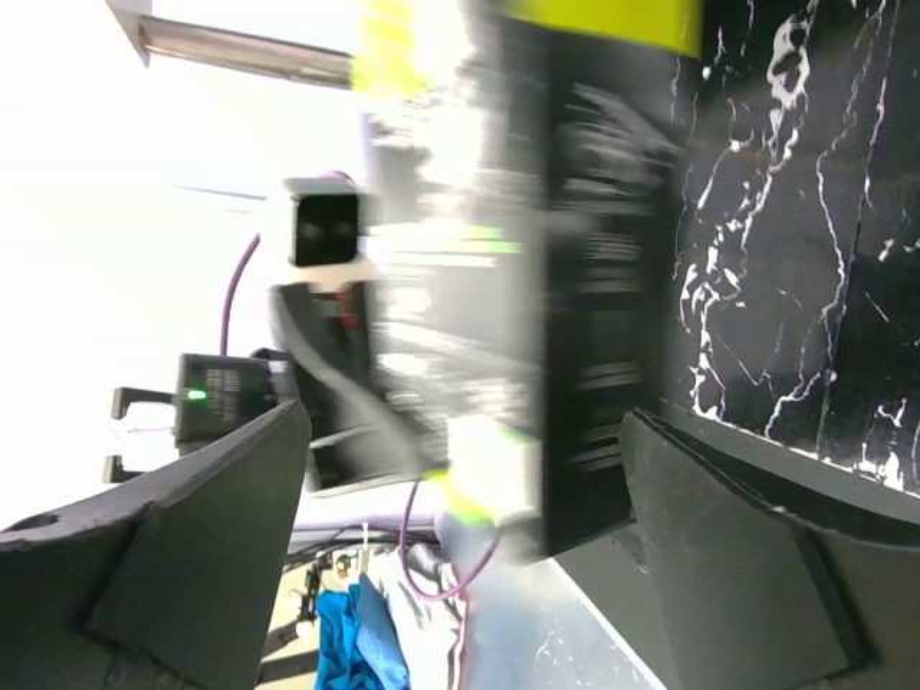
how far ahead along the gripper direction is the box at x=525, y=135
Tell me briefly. Looking down the gripper's axis, the fingertips are behind the box at x=525, y=135 by 4.3cm.
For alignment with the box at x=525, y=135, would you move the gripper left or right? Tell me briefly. Relative to my fingers, the box at x=525, y=135 is on my right.
